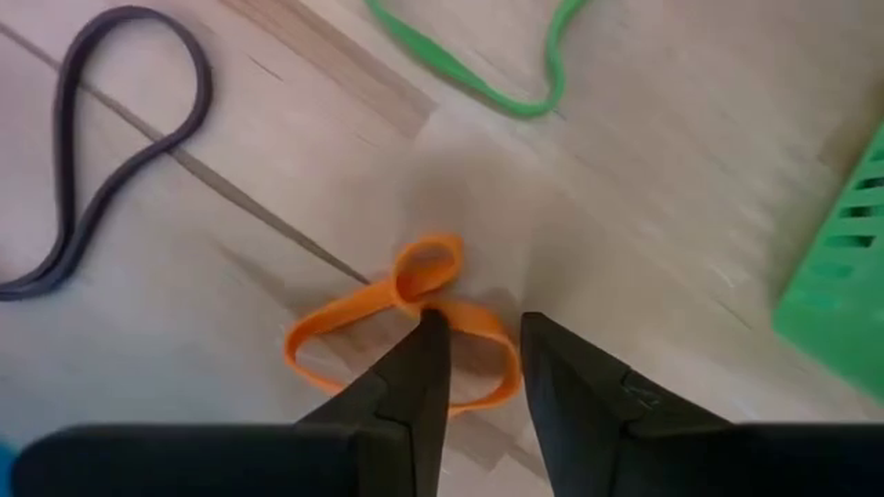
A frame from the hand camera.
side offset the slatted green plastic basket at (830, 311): right 7 centimeters
